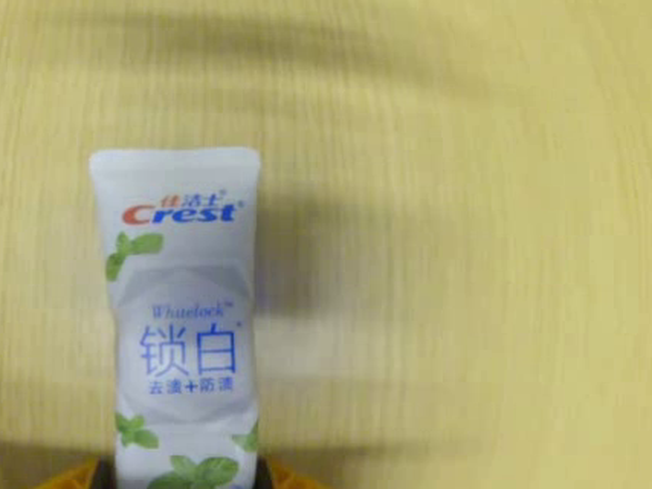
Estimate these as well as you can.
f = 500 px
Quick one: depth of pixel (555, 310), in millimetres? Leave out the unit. 168
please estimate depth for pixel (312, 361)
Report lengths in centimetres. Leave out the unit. 14.1
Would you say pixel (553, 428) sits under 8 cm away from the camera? Nope
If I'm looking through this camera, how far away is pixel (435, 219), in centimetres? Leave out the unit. 15.9
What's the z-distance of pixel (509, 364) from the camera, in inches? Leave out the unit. 6.3
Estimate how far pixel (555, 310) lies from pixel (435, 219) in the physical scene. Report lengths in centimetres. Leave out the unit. 6.3
